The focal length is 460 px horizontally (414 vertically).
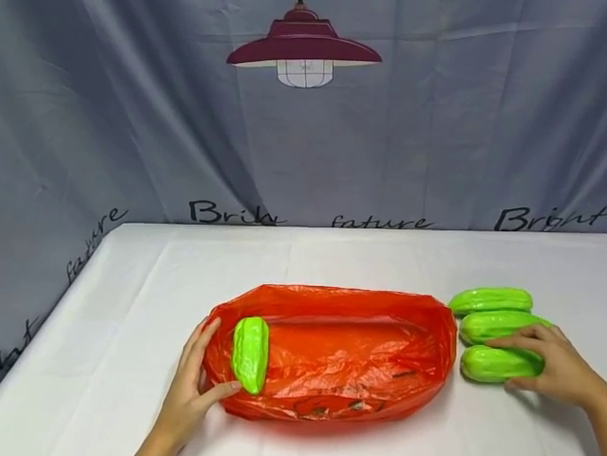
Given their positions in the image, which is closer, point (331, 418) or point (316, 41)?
point (331, 418)

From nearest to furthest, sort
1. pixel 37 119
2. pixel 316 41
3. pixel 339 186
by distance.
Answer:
pixel 316 41 < pixel 37 119 < pixel 339 186

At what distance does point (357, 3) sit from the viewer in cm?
55.0

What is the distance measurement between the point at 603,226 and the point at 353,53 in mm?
596

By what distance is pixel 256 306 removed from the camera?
64.0 centimetres

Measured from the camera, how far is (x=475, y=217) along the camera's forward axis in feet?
2.68

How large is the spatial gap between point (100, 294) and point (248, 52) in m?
0.47

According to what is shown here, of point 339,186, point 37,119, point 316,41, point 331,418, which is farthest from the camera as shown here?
point 339,186

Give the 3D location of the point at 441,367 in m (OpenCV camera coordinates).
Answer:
(0.162, 0.180, 0.532)

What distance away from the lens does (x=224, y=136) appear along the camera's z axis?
28.20 inches

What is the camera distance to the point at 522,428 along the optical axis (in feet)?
1.78

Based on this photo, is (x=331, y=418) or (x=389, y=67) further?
(x=389, y=67)

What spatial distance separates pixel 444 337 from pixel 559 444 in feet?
0.60

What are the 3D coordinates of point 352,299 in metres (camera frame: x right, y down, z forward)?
(0.067, 0.105, 0.614)

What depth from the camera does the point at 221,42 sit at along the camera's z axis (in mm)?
591

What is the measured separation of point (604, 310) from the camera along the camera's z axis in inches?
26.56

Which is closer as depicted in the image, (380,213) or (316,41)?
(316,41)

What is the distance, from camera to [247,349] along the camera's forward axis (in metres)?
0.60

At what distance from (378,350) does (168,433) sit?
280 millimetres

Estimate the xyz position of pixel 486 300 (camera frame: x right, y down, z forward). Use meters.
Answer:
(0.266, 0.117, 0.647)

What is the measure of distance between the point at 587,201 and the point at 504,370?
1.335 ft

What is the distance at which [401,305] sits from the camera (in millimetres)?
607

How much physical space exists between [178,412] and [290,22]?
0.52 m
